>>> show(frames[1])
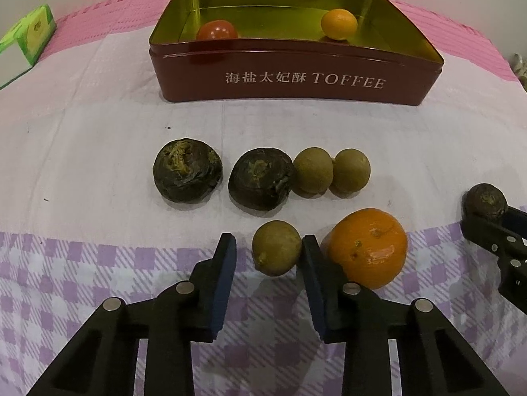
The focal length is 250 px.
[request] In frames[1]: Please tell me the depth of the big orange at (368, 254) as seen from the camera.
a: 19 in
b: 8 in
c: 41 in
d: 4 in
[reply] d
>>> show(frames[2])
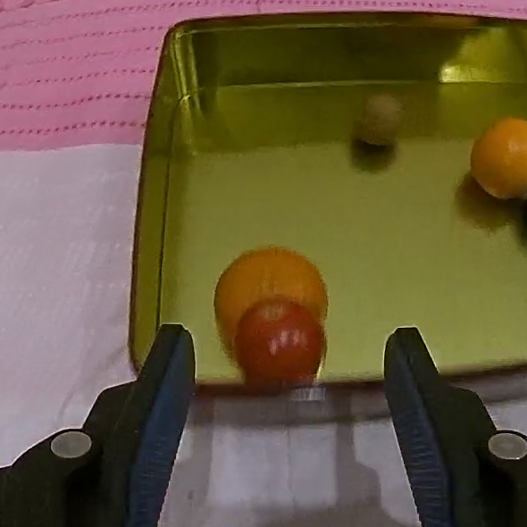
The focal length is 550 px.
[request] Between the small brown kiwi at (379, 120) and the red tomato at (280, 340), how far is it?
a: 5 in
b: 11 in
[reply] a
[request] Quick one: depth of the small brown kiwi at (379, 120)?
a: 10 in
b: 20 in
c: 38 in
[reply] a
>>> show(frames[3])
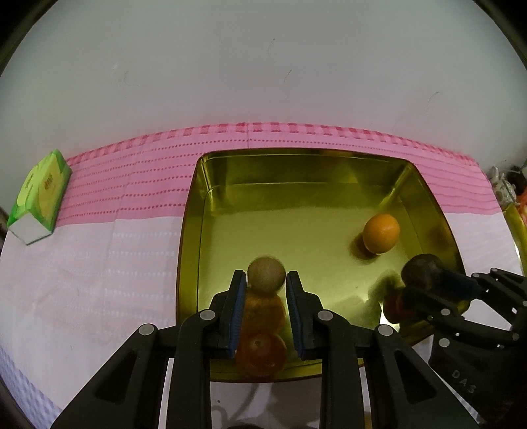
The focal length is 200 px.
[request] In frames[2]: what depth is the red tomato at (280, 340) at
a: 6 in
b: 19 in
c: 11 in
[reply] a
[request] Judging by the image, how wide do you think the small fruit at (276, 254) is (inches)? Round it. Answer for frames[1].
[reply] 1 in
